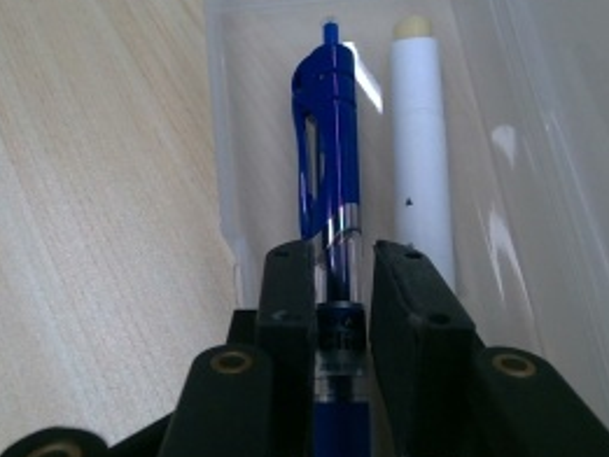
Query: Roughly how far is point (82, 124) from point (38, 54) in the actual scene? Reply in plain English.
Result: The distance is about 27 millimetres.
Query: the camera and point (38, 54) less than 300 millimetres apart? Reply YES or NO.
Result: YES
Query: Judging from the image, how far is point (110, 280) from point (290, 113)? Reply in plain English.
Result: Close to 63 millimetres.
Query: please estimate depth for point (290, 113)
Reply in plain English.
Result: Depth: 136 millimetres.
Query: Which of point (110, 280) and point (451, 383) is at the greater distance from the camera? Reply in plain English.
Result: That would be point (110, 280).
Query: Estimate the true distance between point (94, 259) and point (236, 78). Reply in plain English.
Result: About 61 millimetres apart.
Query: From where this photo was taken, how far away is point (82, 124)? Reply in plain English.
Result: The camera is 133 millimetres from point (82, 124).
